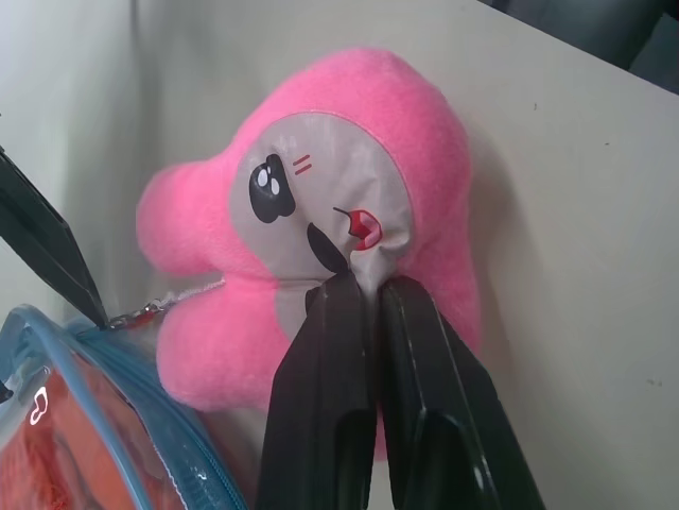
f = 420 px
Q: Work out whether pixel (x=512, y=150) or pixel (x=403, y=384) is the more distant one.
A: Pixel (x=512, y=150).
Q: Is pixel (x=464, y=323) set back farther from the camera than pixel (x=215, y=69)?
A: No.
Q: Depth reading at pixel (x=579, y=445)? Roughly is fine.
A: 11 cm.
Q: In this image, which is closer: pixel (x=578, y=67) or pixel (x=357, y=343)?
A: Pixel (x=357, y=343).
